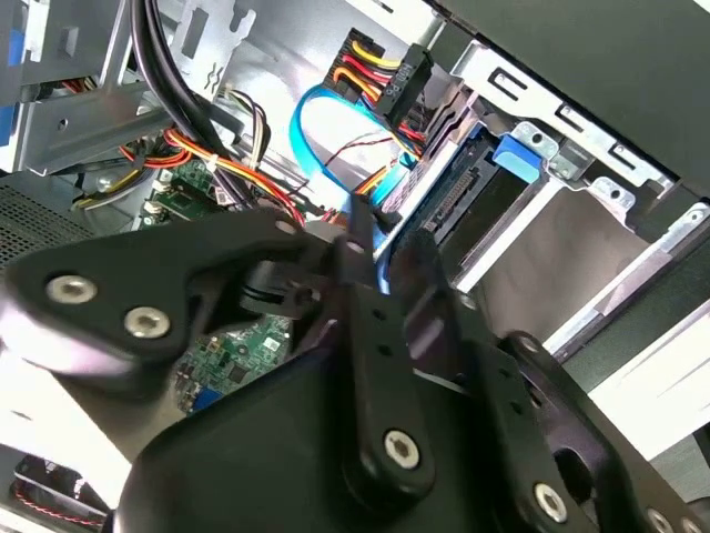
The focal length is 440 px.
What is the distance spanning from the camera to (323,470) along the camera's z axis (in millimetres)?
65

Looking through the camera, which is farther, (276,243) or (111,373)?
(276,243)

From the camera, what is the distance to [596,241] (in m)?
0.218

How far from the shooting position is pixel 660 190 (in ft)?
0.476

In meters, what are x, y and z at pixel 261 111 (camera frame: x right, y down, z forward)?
(-0.057, -0.094, 0.271)

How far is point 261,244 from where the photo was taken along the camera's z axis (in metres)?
0.102

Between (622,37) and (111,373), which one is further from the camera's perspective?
(622,37)

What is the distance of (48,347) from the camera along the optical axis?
0.204ft

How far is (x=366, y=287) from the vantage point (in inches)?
3.98

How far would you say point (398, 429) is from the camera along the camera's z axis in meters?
0.068

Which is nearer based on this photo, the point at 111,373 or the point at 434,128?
the point at 111,373

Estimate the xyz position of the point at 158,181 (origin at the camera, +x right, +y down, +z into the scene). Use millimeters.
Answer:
(-142, -60, 317)

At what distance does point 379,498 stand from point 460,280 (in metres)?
0.134

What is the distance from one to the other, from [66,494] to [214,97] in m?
0.294

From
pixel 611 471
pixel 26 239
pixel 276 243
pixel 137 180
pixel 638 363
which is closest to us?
pixel 611 471

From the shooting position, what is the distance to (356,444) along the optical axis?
0.065 meters

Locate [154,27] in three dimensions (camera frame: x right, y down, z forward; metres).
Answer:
(-0.082, -0.097, 0.178)

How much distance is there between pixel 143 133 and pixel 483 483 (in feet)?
0.880

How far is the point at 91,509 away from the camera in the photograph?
306mm

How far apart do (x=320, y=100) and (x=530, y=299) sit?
0.192 m

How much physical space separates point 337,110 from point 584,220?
175 millimetres

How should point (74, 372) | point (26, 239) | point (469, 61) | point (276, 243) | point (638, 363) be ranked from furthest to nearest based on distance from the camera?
point (638, 363) → point (26, 239) → point (469, 61) → point (276, 243) → point (74, 372)

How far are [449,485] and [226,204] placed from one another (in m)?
0.290
